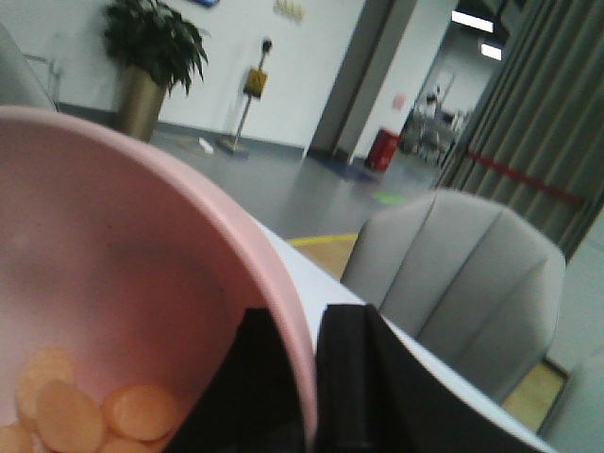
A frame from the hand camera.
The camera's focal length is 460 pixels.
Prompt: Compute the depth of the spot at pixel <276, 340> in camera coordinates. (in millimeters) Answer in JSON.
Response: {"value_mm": 97}

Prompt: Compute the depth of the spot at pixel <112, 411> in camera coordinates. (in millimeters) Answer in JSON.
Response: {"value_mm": 145}

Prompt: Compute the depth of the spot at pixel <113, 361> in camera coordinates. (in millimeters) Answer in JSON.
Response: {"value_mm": 155}

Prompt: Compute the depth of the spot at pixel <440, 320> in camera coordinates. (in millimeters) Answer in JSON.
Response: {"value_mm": 1148}

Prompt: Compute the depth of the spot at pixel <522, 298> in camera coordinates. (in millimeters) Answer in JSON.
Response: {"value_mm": 1013}

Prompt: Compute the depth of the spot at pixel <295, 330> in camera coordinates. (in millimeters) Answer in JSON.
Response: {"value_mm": 90}

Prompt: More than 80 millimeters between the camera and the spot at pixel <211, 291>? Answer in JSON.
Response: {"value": true}

